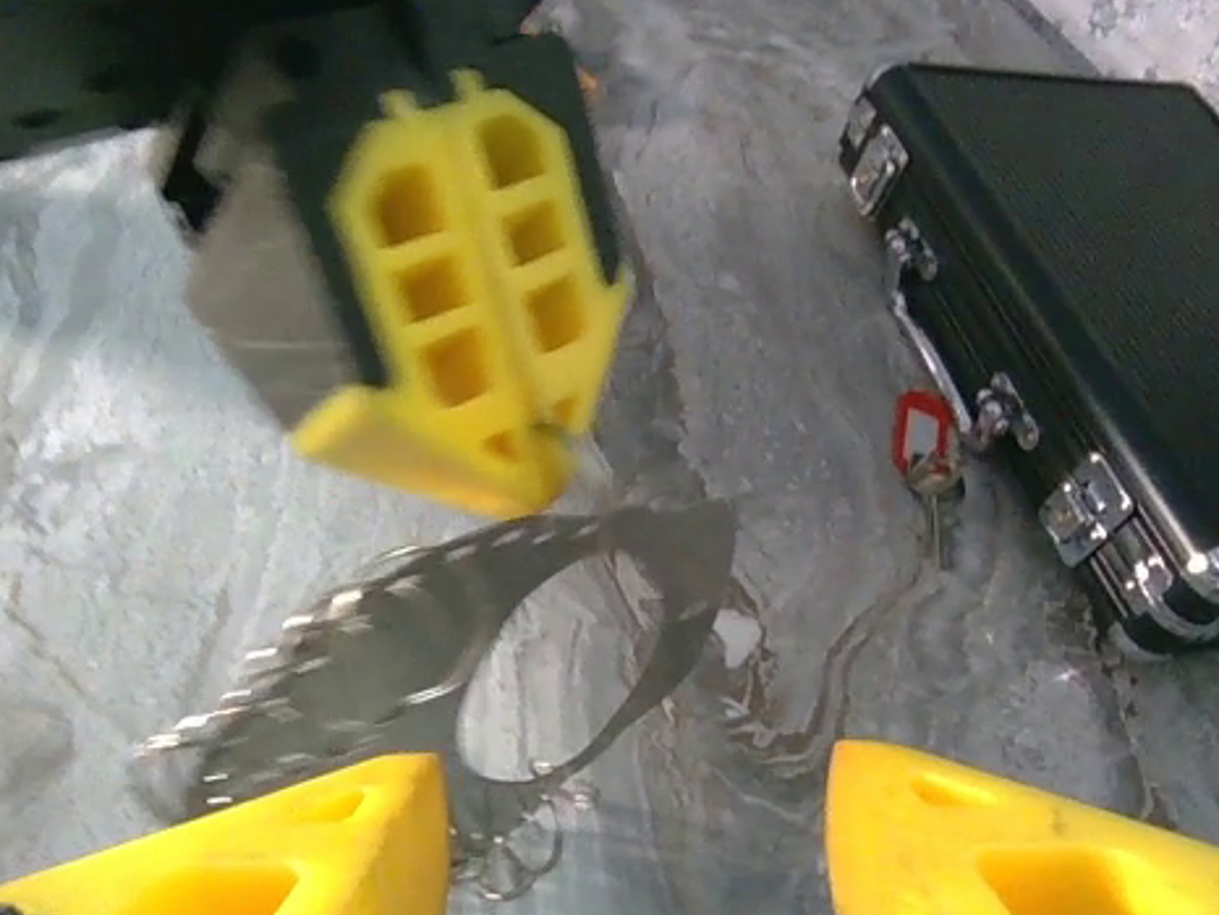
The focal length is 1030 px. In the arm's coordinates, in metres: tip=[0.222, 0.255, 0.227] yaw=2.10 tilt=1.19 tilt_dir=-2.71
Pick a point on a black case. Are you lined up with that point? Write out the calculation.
Black case: pixel (1149, 307)
Where the gripper would land if it went straight down: below the image
Error right in the image ≈ 0.248 m
Error up in the image ≈ 0.267 m
Image right, in the arm's axes = (cos(yaw), sin(yaw)) = (cos(2.10), sin(2.10)) = (-0.505, 0.863)
Image up, in the arm's axes = (-sin(yaw), cos(yaw)) = (-0.863, -0.505)
Move = error right × image right + error up × image up = 0.248 × (-0.505, 0.863) + 0.267 × (-0.863, -0.505) = (-0.356, 0.079) m
New position = tip + move = (0.222, 0.255) + (-0.356, 0.079) = (-0.134, 0.334) m
Distance to move = √((-0.356)² + 0.079²) = 0.365 m
Lined up (within 0.02 m)? 0.365 ≥ 0.02, so no
